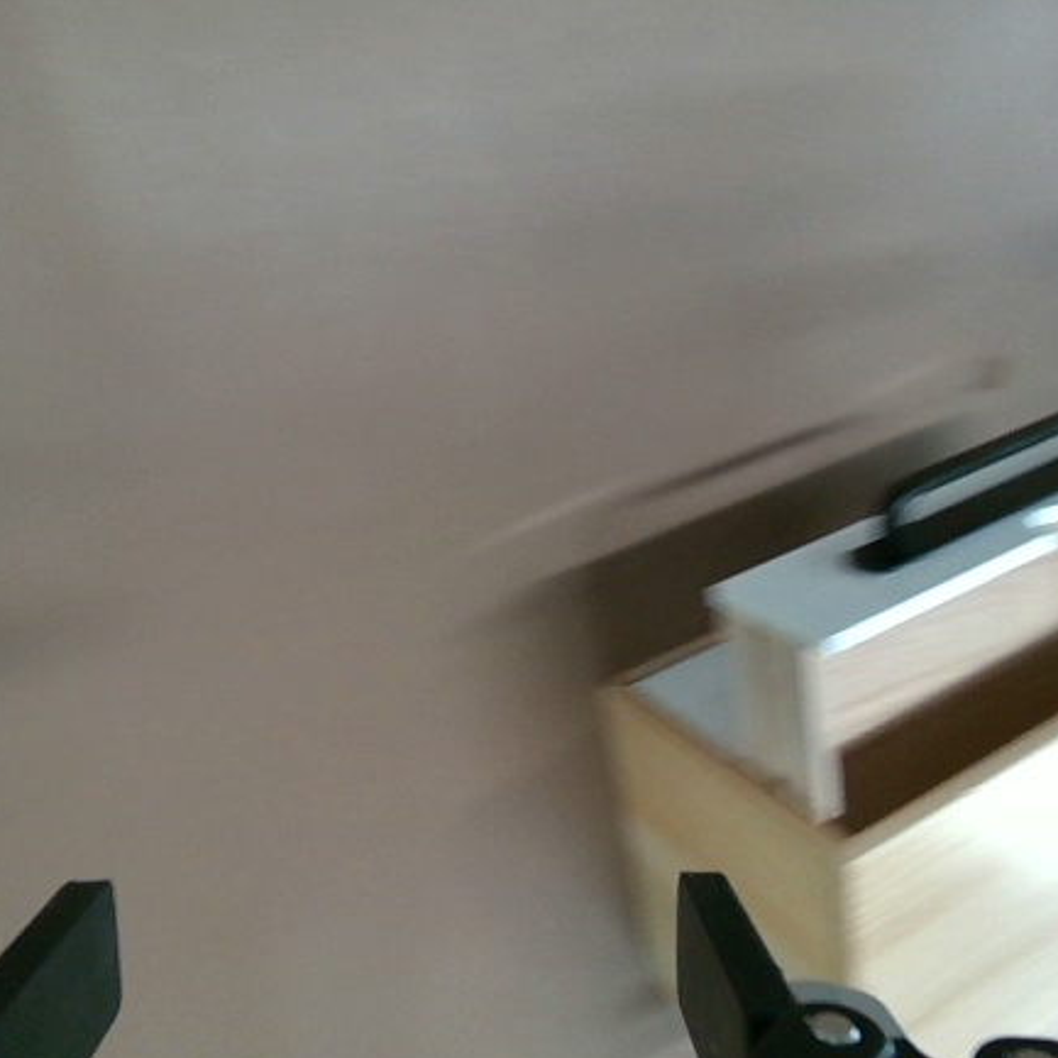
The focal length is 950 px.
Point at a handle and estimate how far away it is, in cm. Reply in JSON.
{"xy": [907, 538], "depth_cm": 45.3}
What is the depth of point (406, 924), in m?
0.588
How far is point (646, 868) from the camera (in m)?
0.644
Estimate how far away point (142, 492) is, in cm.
45.1
